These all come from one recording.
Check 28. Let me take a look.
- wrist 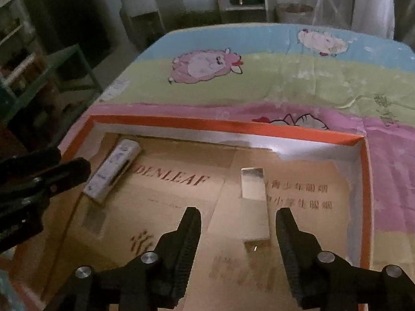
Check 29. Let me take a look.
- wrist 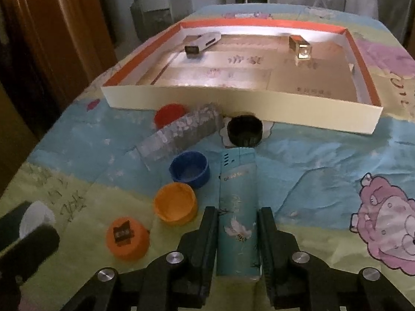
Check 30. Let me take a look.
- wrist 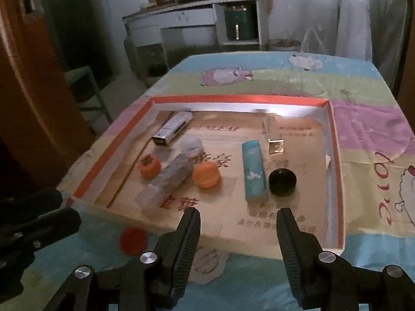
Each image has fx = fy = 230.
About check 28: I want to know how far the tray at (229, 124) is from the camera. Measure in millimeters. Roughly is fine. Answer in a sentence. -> I'd say 197 mm.
